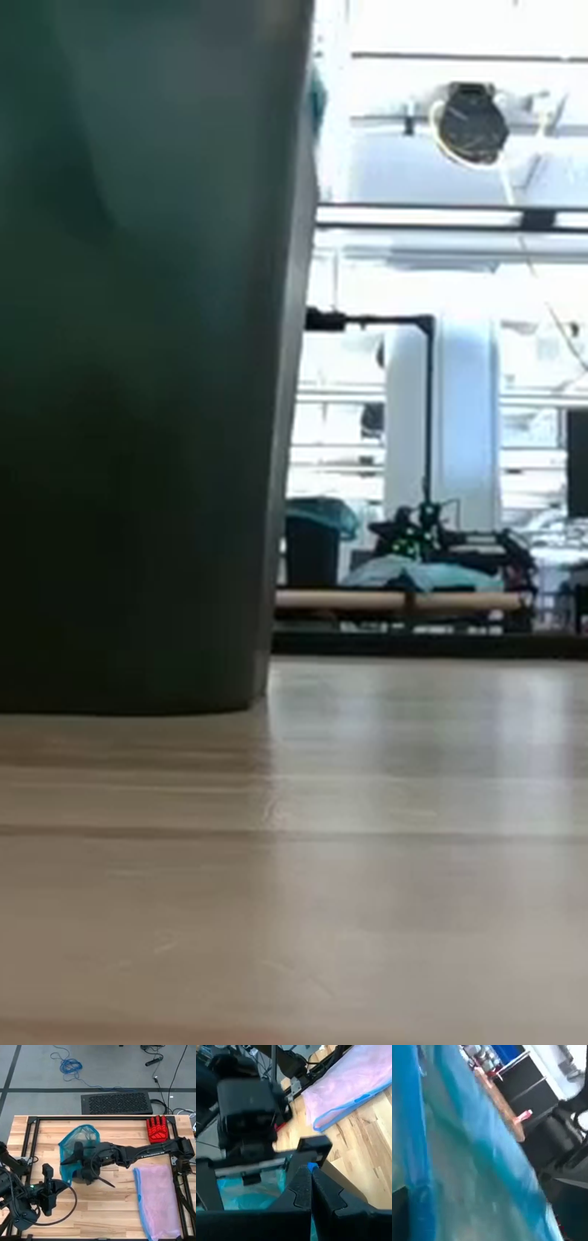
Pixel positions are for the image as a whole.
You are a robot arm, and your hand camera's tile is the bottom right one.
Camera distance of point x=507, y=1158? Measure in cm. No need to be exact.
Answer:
10 cm, roughly.
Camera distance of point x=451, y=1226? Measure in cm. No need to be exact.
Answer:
9 cm, roughly.
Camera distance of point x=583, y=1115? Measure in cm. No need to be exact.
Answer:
33 cm, roughly.
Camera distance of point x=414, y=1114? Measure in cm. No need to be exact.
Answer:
9 cm, roughly.
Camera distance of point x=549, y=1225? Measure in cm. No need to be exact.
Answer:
9 cm, roughly.
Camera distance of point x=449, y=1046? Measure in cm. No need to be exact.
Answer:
9 cm, roughly.
